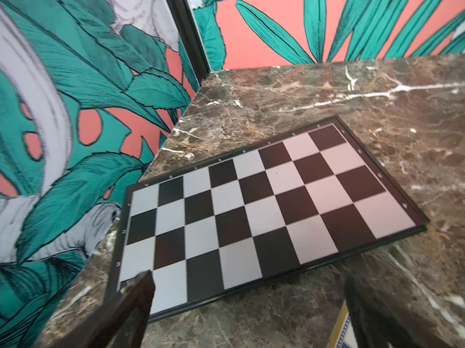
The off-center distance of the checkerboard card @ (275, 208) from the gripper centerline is 0.03 m right.
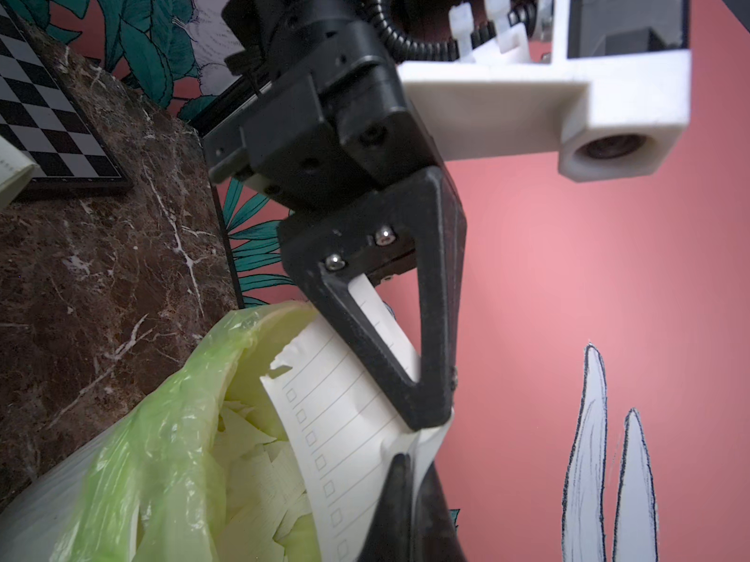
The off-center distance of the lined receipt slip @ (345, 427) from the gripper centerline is 0.02 m left.
